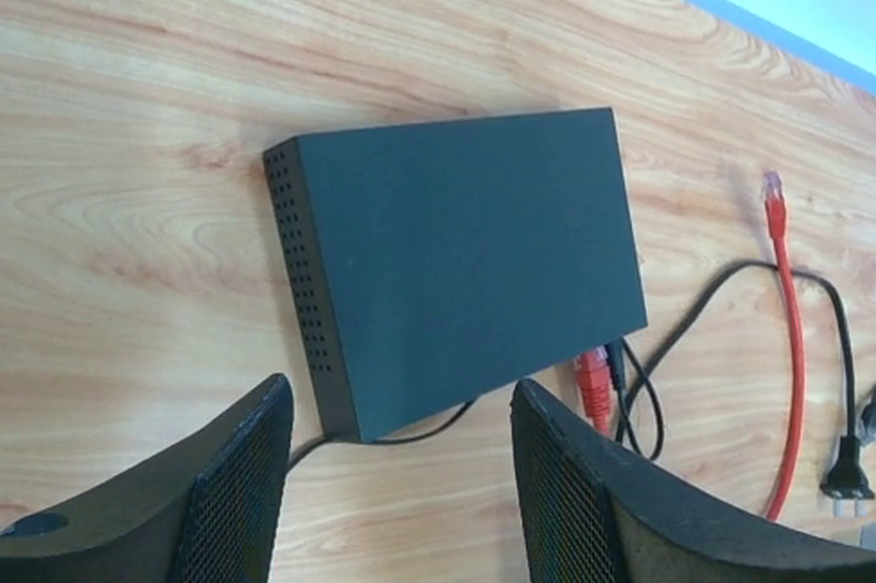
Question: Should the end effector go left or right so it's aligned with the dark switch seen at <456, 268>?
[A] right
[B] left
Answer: [A] right

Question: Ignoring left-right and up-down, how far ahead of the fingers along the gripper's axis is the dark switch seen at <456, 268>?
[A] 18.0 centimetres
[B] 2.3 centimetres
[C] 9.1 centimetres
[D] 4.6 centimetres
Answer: [C] 9.1 centimetres

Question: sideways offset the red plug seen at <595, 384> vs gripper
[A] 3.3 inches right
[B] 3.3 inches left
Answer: [A] 3.3 inches right

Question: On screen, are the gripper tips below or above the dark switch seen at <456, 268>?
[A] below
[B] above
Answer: [A] below

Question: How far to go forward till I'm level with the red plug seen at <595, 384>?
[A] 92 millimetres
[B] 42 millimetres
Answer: [A] 92 millimetres

